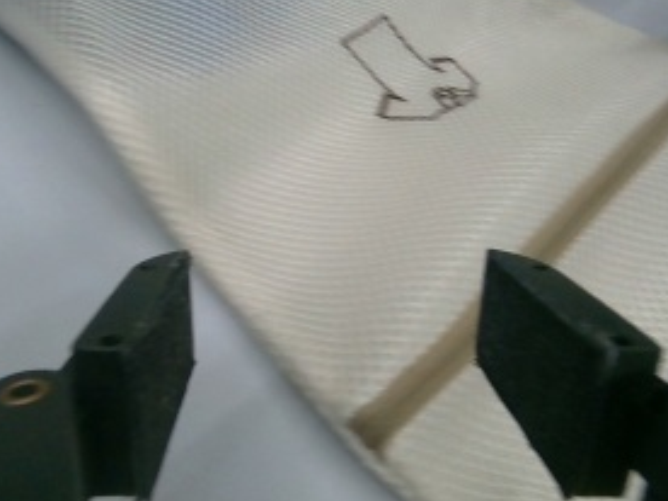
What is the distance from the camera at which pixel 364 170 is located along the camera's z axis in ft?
0.707

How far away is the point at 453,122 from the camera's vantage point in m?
0.244

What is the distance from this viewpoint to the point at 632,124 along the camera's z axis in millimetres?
261

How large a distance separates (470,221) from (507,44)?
135 mm

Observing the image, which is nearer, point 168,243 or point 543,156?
point 168,243

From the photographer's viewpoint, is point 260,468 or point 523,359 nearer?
point 523,359

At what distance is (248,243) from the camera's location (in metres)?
0.183

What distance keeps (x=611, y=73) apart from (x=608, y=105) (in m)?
0.031

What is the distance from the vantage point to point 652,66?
0.297 metres

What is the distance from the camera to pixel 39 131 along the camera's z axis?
0.201 metres

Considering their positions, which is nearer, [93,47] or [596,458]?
[596,458]

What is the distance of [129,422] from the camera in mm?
68

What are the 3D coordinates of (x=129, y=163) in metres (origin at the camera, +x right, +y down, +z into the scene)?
(-0.075, -0.032, 0.186)

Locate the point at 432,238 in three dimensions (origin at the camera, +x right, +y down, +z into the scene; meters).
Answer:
(0.036, -0.004, 0.199)

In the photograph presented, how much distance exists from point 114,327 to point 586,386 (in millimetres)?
67

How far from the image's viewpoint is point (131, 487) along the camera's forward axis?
6.9cm

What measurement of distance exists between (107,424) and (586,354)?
2.63 inches

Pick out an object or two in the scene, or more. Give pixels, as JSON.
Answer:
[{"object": "band", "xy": [569, 219]}]
